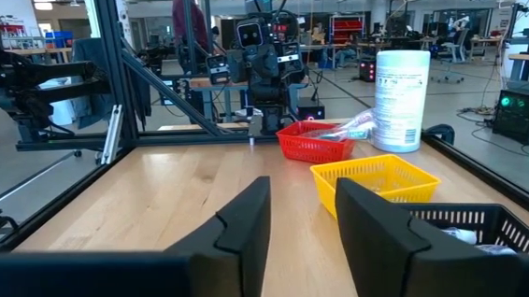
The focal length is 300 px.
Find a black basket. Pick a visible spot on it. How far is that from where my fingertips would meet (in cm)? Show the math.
Where the fingertips would meet: pixel (307, 191), depth ~ 10.9 cm
Black basket: pixel (488, 219), depth ~ 35.8 cm
Ahead = object depth - fingertip depth = 35.8 - 10.9 = 24.9 cm
Right of the fingertips ~ 24.1 cm
Down from the fingertips ~ 7.7 cm
Total distance = sqrt(ahead**2 + right**2 + down**2) = sqrt(24.9**2 + 24.1**2 + 7.7**2) = 35.5 cm
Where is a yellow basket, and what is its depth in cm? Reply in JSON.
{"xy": [398, 181], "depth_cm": 50.0}
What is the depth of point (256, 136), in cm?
75.9
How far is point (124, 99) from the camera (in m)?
0.72
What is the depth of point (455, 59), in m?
4.88
